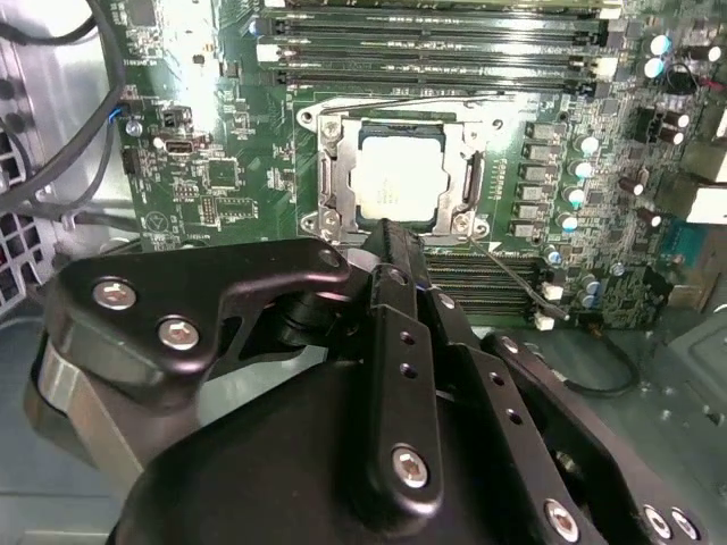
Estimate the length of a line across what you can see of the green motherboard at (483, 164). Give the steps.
Real size ≈ 29.2 cm
Opposite edges: (124, 164), (700, 164)
Apparent size = 700 - 124 = 576 px
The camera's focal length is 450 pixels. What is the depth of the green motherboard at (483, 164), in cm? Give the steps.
Depth = focal length · real size / apparent size = 450 · 29.2 / 576 = 22.8 cm
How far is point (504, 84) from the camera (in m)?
0.22
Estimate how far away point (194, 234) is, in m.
0.26
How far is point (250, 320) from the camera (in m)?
0.10
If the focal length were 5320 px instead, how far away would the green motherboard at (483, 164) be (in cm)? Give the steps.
Depth = focal length · real size / apparent size = 5320 · 29.2 / 576 = 269.7 cm
